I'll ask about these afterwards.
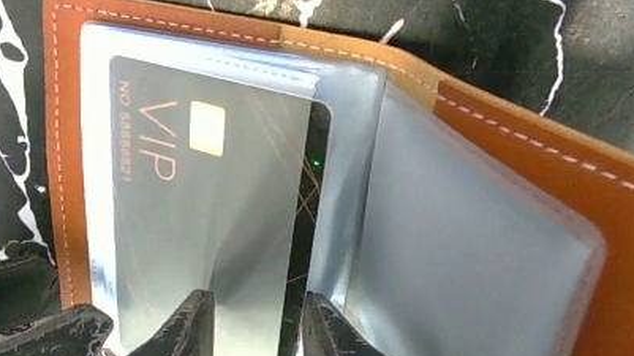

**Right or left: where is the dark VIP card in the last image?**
left

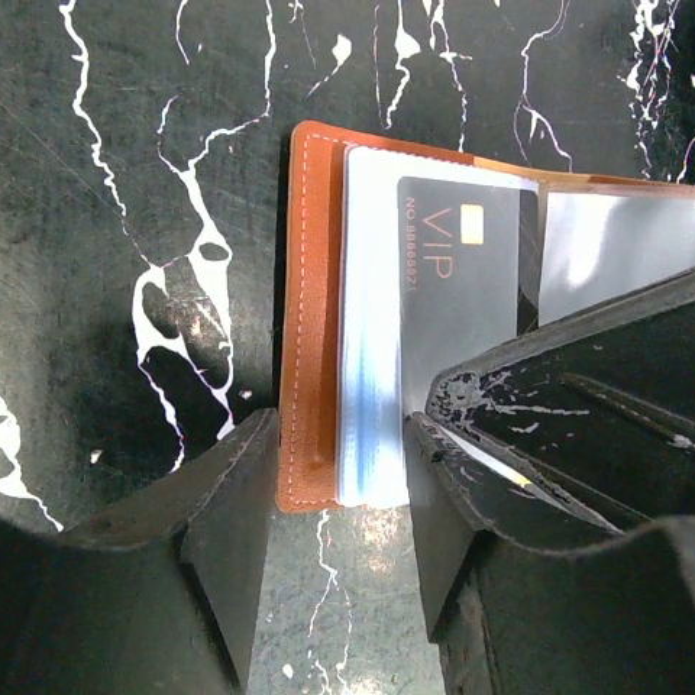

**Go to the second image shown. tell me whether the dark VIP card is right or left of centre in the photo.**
right

